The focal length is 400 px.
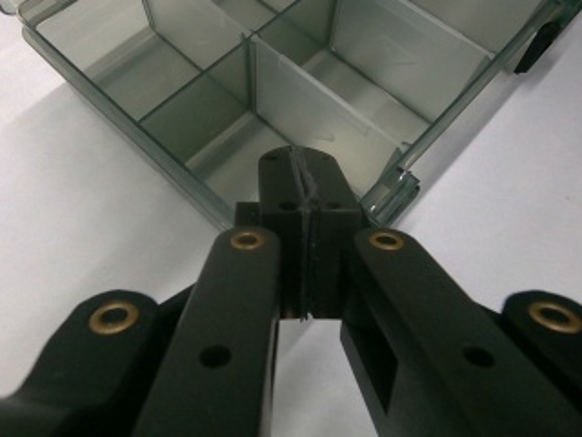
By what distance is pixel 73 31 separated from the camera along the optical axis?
16.2 centimetres

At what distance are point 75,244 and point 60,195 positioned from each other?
2.2 cm

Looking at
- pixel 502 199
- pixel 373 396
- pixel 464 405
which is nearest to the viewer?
pixel 464 405

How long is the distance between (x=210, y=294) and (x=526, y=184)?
0.147m

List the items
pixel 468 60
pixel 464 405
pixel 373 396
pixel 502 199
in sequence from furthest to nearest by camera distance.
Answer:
pixel 502 199 > pixel 468 60 > pixel 373 396 > pixel 464 405

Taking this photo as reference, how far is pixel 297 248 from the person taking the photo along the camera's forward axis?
8.8 centimetres

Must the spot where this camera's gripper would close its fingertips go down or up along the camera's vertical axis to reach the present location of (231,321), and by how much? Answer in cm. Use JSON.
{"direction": "down", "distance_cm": 2.0}

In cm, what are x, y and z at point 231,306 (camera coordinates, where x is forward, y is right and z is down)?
(6.2, -0.9, 1.4)

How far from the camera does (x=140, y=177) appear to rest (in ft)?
0.502

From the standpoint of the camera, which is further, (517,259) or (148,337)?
(517,259)

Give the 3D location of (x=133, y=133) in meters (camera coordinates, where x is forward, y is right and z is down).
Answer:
(0.119, -0.048, -0.026)

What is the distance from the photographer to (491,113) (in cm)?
17.4

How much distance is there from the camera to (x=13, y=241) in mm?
140

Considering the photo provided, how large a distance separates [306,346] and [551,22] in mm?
154

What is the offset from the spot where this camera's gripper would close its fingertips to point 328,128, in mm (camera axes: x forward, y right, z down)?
(27, 13, -26)

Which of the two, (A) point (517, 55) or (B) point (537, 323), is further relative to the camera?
(A) point (517, 55)

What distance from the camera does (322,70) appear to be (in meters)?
0.177

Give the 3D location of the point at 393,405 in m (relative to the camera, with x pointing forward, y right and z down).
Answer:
(0.068, 0.017, 0.032)

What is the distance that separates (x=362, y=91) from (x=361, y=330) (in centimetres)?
12.1

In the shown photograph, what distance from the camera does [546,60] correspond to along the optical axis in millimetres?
186

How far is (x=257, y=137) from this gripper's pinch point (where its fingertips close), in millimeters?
62

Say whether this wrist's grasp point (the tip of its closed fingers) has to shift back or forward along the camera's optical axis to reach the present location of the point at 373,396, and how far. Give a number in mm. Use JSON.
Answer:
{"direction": "back", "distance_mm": 31}

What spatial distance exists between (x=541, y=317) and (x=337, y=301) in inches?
1.57

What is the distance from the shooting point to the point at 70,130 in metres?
0.159

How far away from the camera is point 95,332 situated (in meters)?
0.059

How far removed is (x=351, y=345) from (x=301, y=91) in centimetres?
8.3

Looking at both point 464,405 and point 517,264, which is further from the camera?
point 517,264
